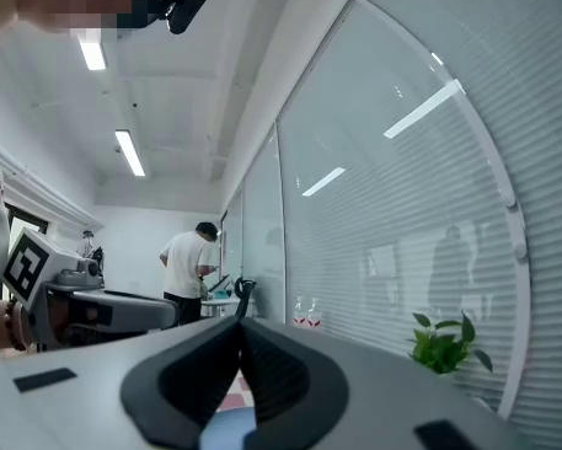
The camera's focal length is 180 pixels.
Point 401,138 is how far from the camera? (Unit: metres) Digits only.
0.554
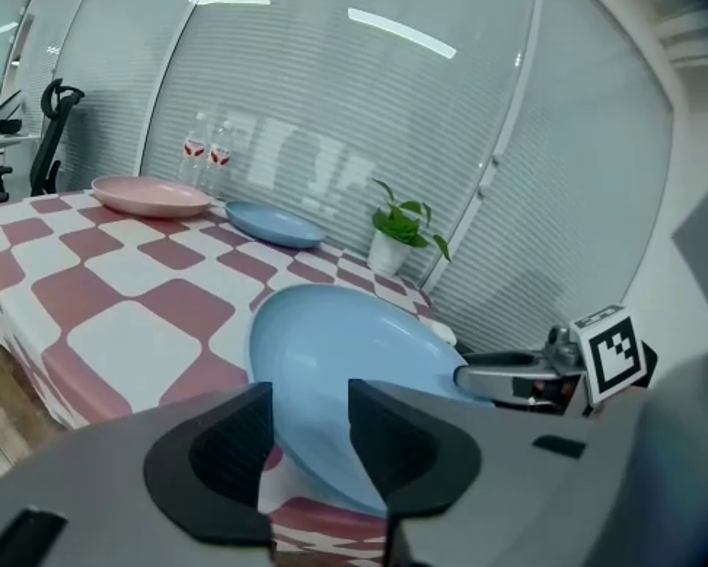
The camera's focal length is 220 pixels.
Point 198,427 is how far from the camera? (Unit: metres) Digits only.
0.046
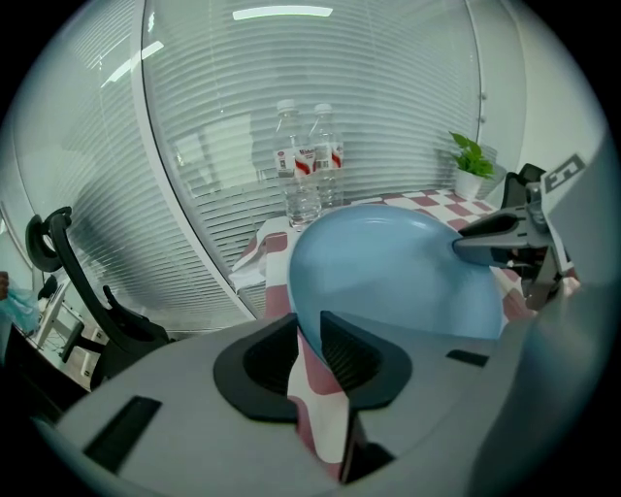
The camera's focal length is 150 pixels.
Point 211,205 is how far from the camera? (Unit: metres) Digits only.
0.332
